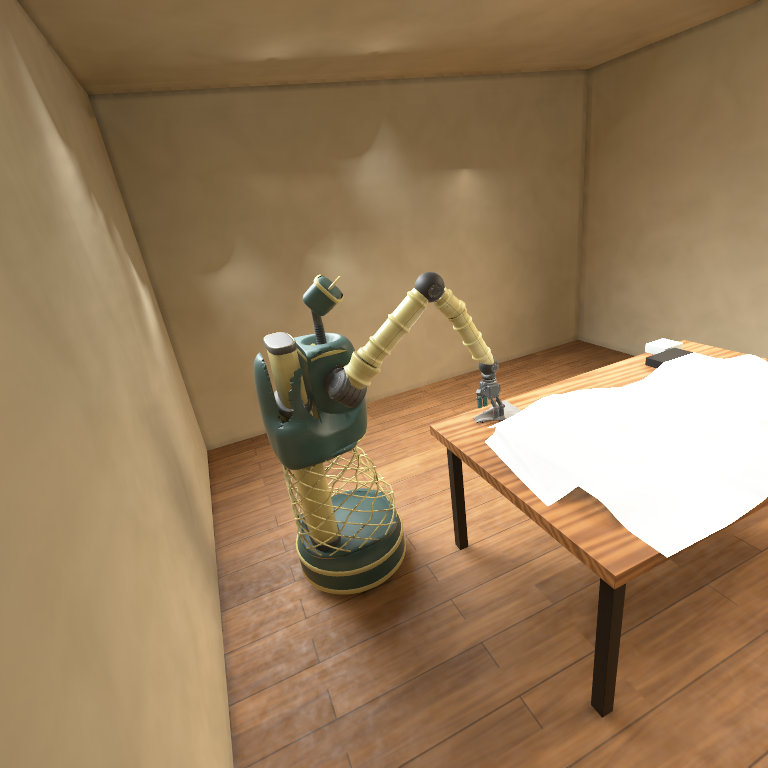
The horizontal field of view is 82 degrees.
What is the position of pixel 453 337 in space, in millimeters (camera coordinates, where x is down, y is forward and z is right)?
(-452, 4271, 675)

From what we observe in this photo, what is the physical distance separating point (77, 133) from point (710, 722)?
11.137 ft

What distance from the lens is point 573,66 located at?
12.383 feet

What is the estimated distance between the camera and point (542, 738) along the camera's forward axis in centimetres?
147.0

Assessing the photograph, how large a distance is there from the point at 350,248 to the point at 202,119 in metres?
1.33

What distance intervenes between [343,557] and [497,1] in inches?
111.54

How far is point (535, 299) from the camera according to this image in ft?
14.82

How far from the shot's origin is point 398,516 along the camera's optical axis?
2.35m

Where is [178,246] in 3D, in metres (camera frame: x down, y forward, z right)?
(-0.980, 3.133, -1.464)

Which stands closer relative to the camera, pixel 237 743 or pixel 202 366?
pixel 237 743

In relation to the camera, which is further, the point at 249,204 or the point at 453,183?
the point at 453,183

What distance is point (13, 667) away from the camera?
1.817 ft

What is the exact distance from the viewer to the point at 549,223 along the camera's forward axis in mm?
4297

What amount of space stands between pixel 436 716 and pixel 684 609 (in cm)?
111.5

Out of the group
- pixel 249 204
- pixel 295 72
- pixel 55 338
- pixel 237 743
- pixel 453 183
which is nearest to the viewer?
pixel 55 338

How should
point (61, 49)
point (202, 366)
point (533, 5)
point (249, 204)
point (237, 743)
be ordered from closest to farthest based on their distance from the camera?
point (237, 743) < point (61, 49) < point (533, 5) < point (249, 204) < point (202, 366)

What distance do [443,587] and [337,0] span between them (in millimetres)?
2705

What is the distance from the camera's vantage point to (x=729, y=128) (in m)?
3.09

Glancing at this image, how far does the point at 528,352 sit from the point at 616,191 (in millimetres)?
1679

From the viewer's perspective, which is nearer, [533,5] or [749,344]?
[533,5]

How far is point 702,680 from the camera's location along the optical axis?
1567 millimetres

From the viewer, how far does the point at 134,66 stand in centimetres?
235.6

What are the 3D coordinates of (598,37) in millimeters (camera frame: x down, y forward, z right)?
(-2401, 3047, 1486)
